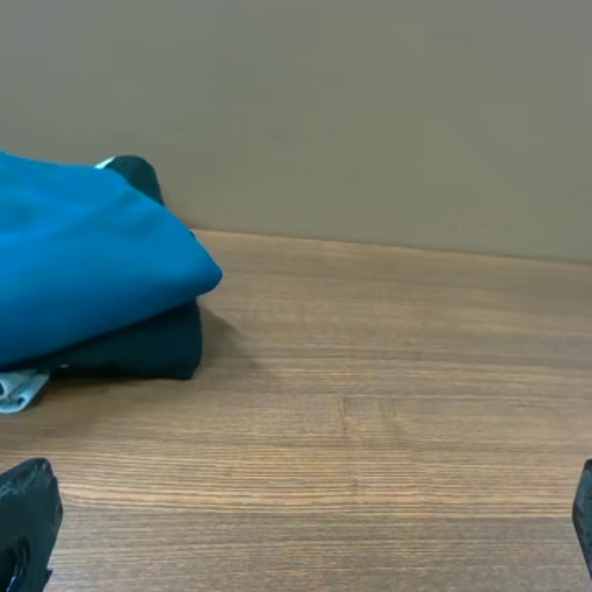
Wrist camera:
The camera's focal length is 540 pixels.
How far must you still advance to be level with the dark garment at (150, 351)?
23.1 cm
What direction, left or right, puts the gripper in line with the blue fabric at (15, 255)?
left
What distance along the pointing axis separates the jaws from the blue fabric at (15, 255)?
20.8 cm
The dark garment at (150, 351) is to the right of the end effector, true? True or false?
false
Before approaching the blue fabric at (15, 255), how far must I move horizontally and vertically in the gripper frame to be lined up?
left 17.2 cm and down 3.8 cm
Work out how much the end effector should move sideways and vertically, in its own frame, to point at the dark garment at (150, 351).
left 11.4 cm and down 11.6 cm
